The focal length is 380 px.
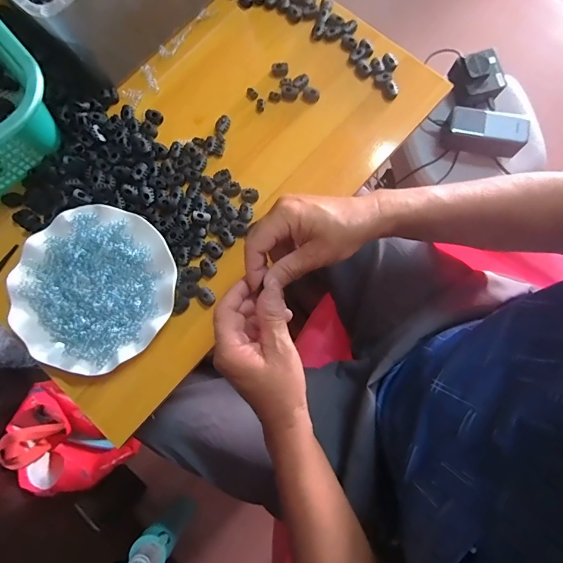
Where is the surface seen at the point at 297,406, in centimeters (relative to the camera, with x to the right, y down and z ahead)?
(1.4, 11.0, 33.1)

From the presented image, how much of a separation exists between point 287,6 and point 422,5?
5.485 feet

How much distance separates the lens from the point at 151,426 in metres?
0.461

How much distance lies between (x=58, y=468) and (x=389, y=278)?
0.714 metres

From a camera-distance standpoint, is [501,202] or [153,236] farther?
[153,236]

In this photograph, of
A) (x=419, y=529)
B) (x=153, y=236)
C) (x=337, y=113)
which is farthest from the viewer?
(x=337, y=113)

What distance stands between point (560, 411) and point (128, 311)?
1.298 ft

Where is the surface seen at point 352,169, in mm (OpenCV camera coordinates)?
(93, -147, 494)

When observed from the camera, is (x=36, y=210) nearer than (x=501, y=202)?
No

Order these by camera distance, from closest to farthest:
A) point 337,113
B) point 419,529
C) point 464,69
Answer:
point 419,529
point 337,113
point 464,69

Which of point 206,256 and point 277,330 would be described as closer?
point 277,330

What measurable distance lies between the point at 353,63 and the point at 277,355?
40.2 centimetres

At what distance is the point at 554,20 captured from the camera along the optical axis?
1105 mm

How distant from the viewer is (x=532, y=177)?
0.356 meters

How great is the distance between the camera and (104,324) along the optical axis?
414mm

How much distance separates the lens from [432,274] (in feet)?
1.600

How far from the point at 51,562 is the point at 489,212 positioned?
786 mm

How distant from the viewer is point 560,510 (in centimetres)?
21.8

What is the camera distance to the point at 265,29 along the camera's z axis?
0.515 meters

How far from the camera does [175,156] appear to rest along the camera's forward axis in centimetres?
47.0

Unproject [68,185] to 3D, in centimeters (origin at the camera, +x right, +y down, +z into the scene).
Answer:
(-25.4, -11.4, 44.9)

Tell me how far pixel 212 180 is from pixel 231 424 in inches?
12.01

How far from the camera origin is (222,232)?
449 mm
